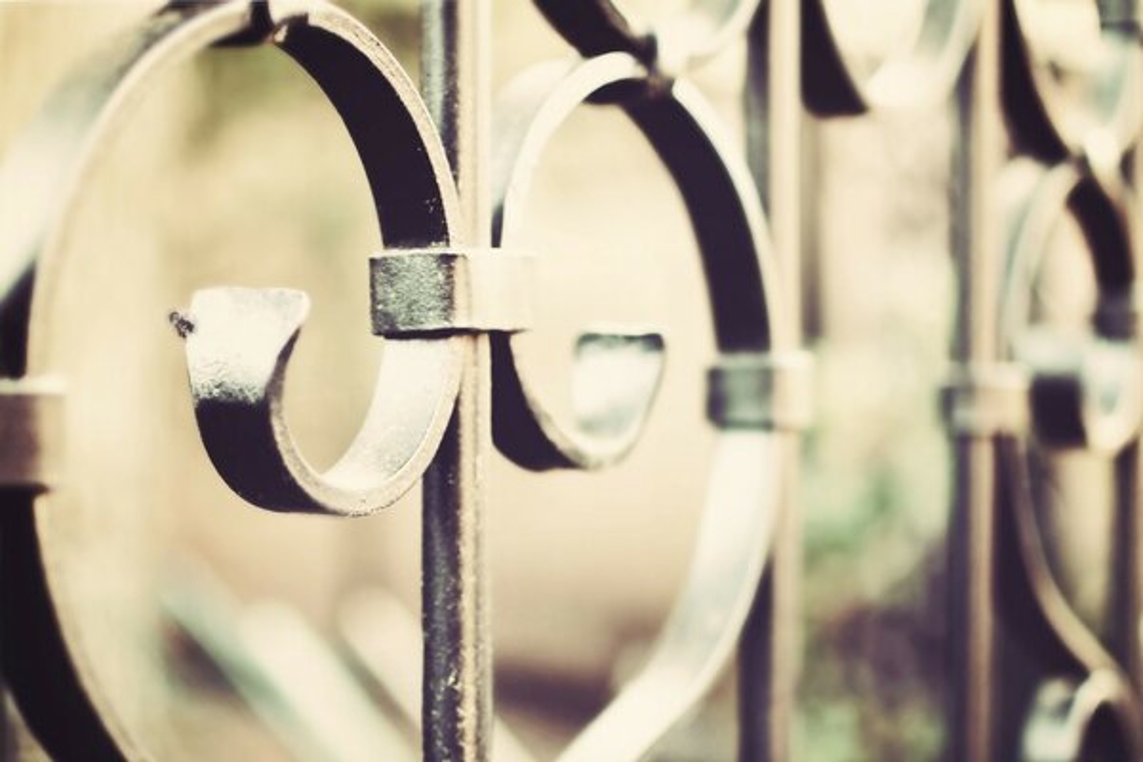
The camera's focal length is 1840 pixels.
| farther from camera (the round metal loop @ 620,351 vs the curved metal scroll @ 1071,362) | The curved metal scroll |
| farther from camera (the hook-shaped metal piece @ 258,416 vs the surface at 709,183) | The surface at 709,183 |
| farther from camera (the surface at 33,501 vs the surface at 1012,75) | The surface at 1012,75 |
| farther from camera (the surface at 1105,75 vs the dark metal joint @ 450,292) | The surface at 1105,75 |
